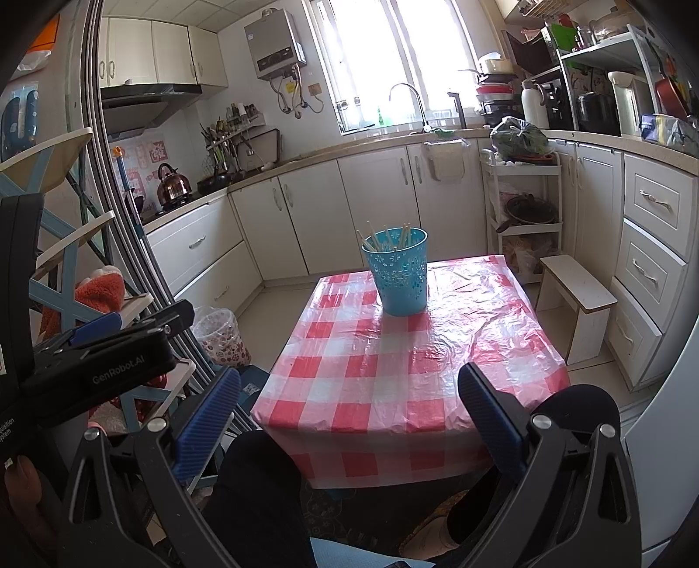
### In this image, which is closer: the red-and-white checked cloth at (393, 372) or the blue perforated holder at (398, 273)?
The red-and-white checked cloth.

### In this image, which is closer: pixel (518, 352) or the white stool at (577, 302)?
Pixel (518, 352).

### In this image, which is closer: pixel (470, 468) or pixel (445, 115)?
Pixel (470, 468).

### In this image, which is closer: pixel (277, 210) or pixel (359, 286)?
Pixel (359, 286).

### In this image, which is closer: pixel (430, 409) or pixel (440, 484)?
Pixel (430, 409).

